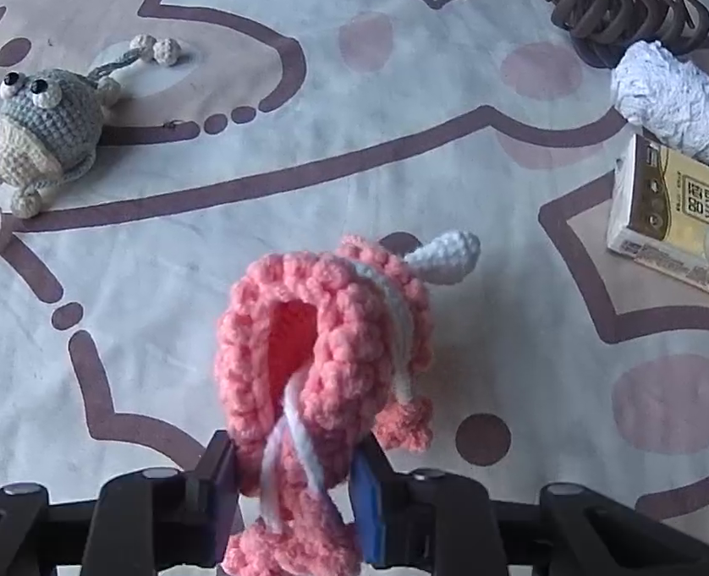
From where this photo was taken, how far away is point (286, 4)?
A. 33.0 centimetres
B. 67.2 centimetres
A. 33.0 centimetres
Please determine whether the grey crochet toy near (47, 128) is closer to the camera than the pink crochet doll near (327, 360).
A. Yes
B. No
B. No
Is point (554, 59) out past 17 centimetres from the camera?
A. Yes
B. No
A. Yes
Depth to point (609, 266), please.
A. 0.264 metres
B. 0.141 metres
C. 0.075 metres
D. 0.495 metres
A. 0.264 metres
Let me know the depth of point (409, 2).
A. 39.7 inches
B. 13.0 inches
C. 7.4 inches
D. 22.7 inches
B. 13.0 inches
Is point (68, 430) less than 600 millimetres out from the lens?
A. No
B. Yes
B. Yes
